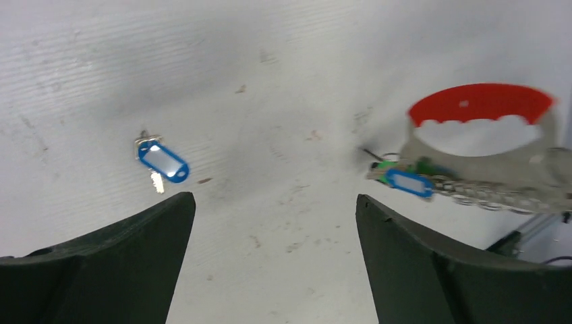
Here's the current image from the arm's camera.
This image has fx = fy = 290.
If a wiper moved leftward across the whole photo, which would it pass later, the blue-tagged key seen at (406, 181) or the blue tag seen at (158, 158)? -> the blue tag
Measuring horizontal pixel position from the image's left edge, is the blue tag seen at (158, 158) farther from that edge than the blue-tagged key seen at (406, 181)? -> no
